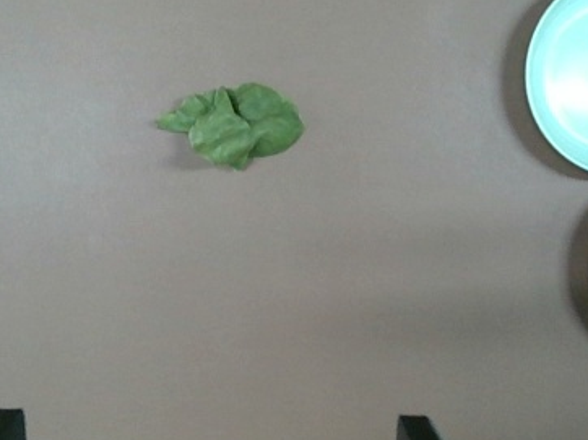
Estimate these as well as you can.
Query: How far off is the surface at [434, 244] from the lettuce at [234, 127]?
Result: 0.228 m
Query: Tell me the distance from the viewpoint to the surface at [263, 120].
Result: 0.581 m
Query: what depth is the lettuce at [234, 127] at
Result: 0.567 m
